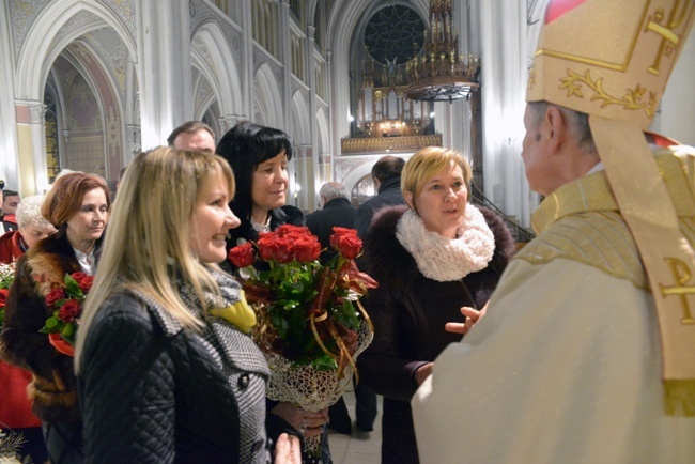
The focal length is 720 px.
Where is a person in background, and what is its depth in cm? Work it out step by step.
Location: (363, 221)
Opposite edges: (356, 435), (388, 155)
Apparent size = sqrt((388 - 356)^2 + (435 - 155)^2) = 282 px
Actual size: about 150.2 cm
Distance = focal length * actual size / apparent size = 720 * 150.2 / 282 = 383.5 cm
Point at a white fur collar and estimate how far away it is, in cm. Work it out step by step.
Location: (447, 249)
Opposite edges: (398, 240), (494, 249)
Apparent size = sqrt((494 - 398)^2 + (249 - 240)^2) = 96 px
Actual size: about 29.9 cm
Distance = focal length * actual size / apparent size = 720 * 29.9 / 96 = 224.2 cm
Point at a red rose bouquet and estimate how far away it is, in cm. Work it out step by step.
Location: (306, 312)
Opposite edges: (293, 227), (317, 445)
Apparent size = sqrt((317 - 293)^2 + (445 - 227)^2) = 219 px
Actual size: about 58.6 cm
Distance = focal length * actual size / apparent size = 720 * 58.6 / 219 = 192.7 cm
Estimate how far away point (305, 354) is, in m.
1.905
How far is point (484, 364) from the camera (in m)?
1.529
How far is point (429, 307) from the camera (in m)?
2.207
